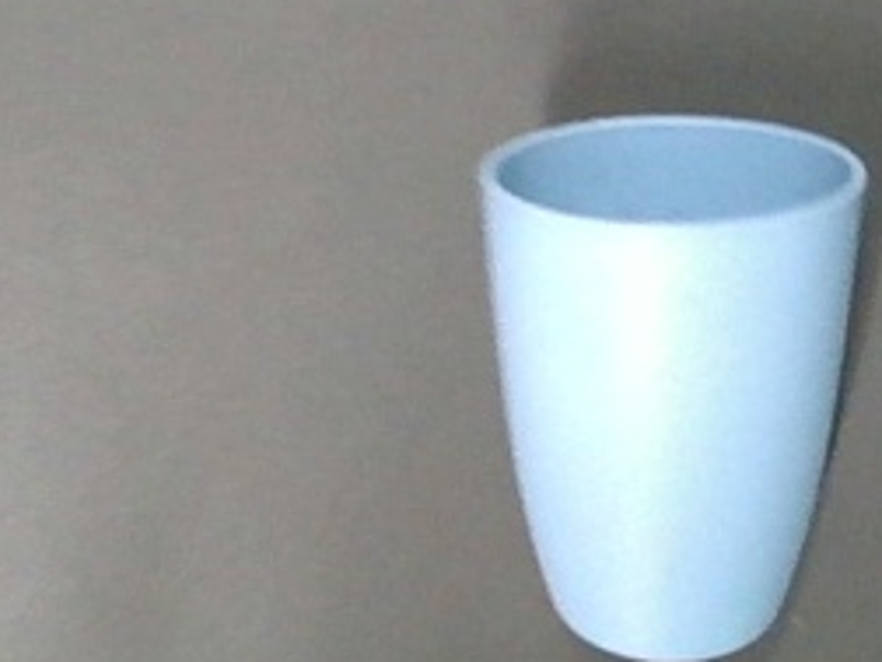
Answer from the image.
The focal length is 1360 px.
- Set the gripper width for the cup: how wide is it in centimeters?
- 7.5 cm
- What's the depth of the cup in this frame in centimeters?
- 26.2 cm
- How long is the cup from one end to the other in centimeters?
- 13.0 cm
